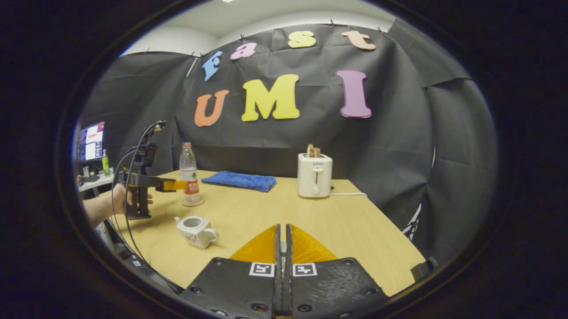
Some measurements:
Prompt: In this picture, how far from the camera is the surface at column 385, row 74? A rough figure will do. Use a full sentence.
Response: In camera coordinates, the surface at column 385, row 74 has a depth of 450 mm.

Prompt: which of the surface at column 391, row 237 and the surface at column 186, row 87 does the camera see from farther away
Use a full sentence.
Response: Of the pair the surface at column 391, row 237 and the surface at column 186, row 87, the one farther out is the surface at column 186, row 87.

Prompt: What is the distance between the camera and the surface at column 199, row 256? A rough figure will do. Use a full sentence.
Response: Seen from the camera, the surface at column 199, row 256 lies at a depth of 168 mm.

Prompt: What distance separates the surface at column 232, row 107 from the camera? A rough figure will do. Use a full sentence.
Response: The distance between the lens and the surface at column 232, row 107 is 767 mm.

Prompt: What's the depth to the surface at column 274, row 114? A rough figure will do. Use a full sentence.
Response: The camera's distance to the surface at column 274, row 114 comes out to 705 mm.

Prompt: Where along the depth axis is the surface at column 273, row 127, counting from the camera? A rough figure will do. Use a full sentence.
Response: Measured from the camera, the surface at column 273, row 127 is 713 mm away.

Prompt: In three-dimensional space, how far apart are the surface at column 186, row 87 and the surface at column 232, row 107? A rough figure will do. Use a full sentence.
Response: Between the surface at column 186, row 87 and the surface at column 232, row 107, the distance is 694 mm.

